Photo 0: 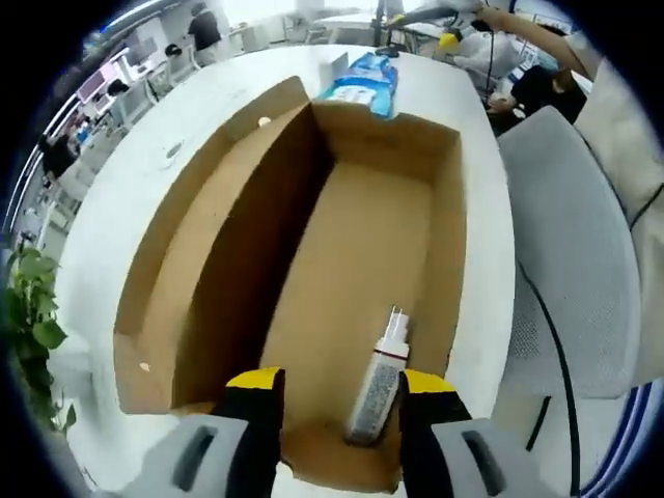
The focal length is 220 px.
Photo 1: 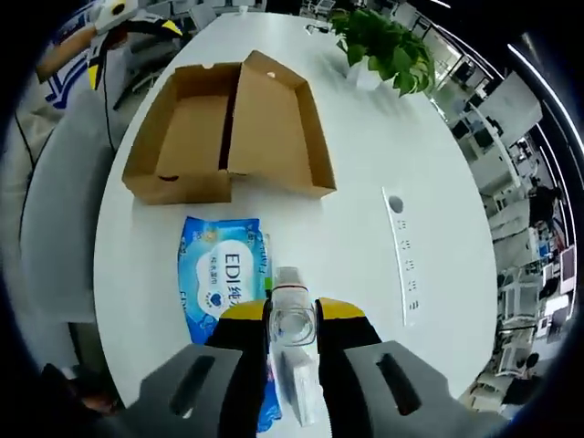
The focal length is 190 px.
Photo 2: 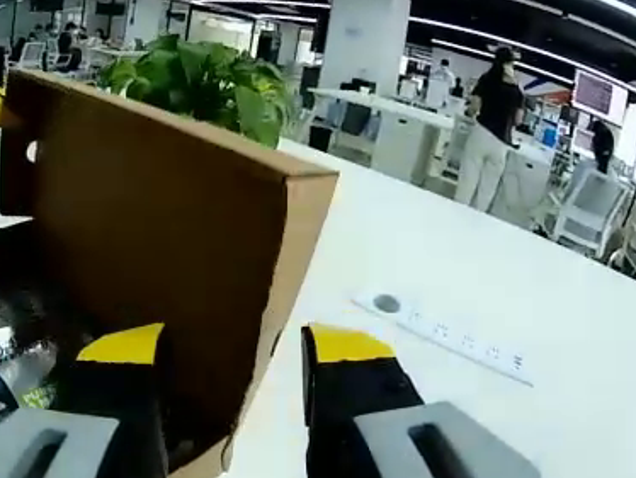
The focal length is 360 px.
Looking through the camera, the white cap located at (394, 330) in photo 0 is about 17 centimetres away.
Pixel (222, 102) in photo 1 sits 35 centimetres from the camera.
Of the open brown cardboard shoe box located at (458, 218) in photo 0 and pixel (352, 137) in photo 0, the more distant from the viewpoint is pixel (352, 137) in photo 0.
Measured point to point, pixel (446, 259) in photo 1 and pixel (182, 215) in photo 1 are 56 centimetres apart.
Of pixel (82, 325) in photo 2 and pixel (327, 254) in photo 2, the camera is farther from pixel (327, 254) in photo 2.
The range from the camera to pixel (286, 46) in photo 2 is 521 centimetres.
